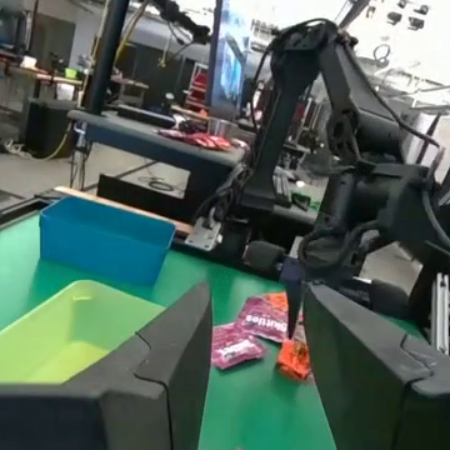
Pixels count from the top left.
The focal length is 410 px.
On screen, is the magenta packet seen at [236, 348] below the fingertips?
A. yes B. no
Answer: A
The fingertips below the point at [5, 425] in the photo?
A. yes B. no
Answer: B
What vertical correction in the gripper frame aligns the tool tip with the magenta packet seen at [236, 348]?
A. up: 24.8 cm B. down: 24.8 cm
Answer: B
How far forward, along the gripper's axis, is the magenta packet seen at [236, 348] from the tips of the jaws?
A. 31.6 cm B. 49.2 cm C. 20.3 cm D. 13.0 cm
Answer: A
